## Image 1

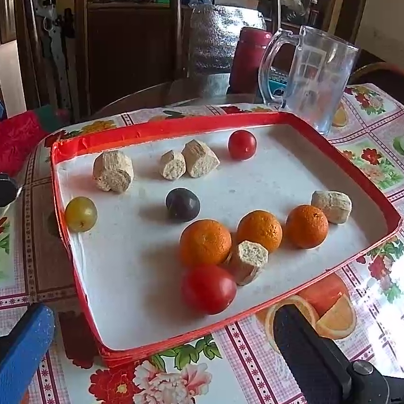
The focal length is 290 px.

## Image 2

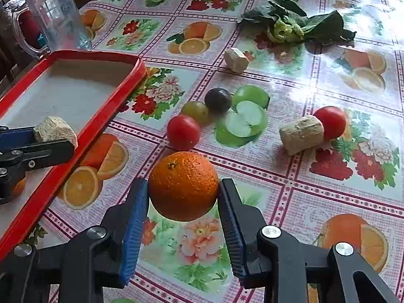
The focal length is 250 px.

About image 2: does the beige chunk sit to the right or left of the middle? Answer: Right
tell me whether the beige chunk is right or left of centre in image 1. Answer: Left
